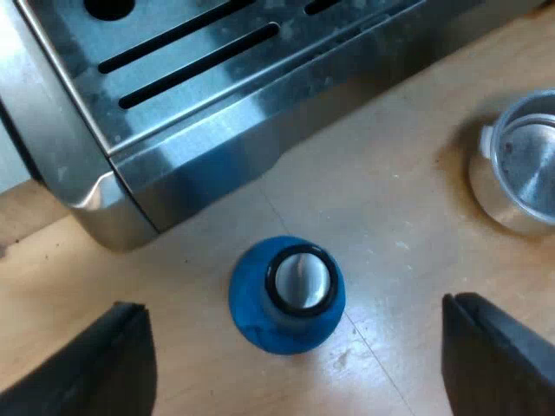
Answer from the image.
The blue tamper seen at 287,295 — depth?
16.7 centimeters.

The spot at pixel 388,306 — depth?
24.0 centimeters.

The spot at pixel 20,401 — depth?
7.8 centimeters.

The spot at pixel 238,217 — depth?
24.3 centimeters.

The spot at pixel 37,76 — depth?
19.2 centimeters.

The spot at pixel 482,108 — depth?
26.6 centimeters.

